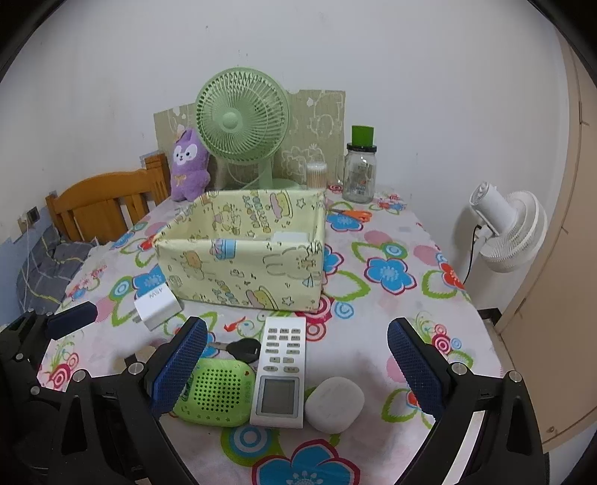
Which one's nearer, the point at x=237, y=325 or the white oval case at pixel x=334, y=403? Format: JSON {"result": "white oval case at pixel x=334, y=403"}
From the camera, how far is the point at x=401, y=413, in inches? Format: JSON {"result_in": 6.3}
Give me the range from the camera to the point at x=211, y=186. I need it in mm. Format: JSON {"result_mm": 686}
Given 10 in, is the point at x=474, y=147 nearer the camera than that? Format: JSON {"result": false}
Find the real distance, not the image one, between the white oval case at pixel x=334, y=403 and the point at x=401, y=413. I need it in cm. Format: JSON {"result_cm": 7.0}
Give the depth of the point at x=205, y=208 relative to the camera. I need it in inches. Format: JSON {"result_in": 13.8}
